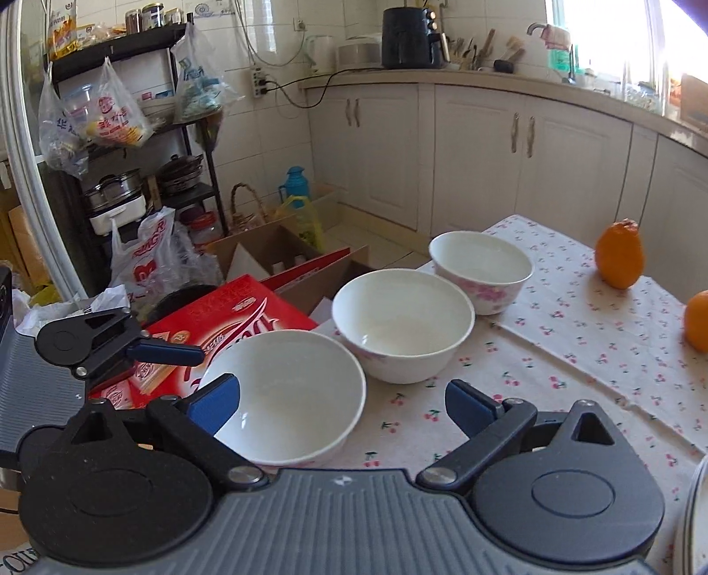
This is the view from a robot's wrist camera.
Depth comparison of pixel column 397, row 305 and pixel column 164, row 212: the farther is pixel column 164, row 212.
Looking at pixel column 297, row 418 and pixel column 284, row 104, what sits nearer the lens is pixel column 297, row 418.
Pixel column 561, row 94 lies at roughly sixty-seven centimetres from the camera.
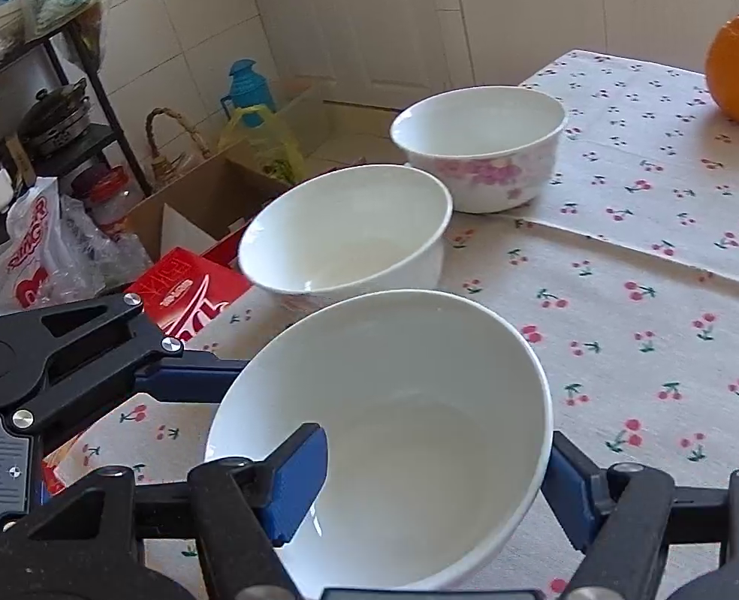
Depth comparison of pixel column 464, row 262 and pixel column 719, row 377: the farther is pixel column 464, row 262.
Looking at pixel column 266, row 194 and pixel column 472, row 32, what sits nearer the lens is pixel column 266, row 194.
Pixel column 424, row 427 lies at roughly seventeen centimetres from the camera.
